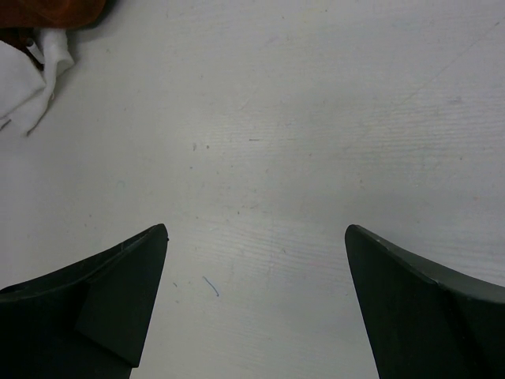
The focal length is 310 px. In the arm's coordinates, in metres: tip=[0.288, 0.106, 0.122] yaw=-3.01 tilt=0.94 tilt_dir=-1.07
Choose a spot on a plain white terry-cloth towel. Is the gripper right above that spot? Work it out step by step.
Plain white terry-cloth towel: at (27, 87)
Where the gripper would land: (318, 214)
Offset right in the image ≈ -0.358 m
Offset up in the image ≈ 0.144 m
Image right, in the arm's axes = (cos(yaw), sin(yaw)) = (cos(-3.01), sin(-3.01)) = (-0.991, -0.131)
Image up, in the arm's axes = (-sin(yaw), cos(yaw)) = (0.131, -0.991)
Move = offset right · image right + offset up · image up = -0.358 · (-0.991, -0.131) + 0.144 · (0.131, -0.991) = (0.374, -0.096) m
New position = tip + move = (0.288, 0.106) + (0.374, -0.096) = (0.662, 0.010) m
Length of the move = √(0.374² + (-0.096)²) = 0.386 m
Lined up (within 0.02 m)? 0.386 ≥ 0.02, so no
